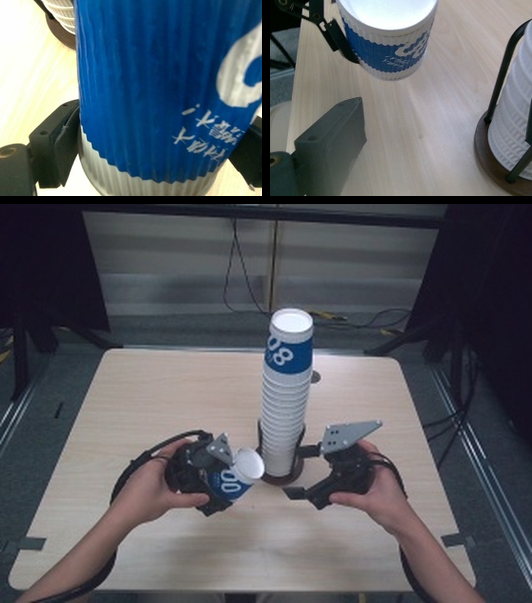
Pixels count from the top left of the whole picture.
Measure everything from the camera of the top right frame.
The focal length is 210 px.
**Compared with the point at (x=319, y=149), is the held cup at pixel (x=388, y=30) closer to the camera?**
no

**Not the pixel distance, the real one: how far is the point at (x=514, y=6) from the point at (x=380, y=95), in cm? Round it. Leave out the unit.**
30

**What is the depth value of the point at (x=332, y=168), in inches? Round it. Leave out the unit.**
3

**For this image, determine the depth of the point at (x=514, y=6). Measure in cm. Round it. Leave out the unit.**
36

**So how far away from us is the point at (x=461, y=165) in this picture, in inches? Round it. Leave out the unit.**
8

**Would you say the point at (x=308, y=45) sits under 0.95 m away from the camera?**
yes

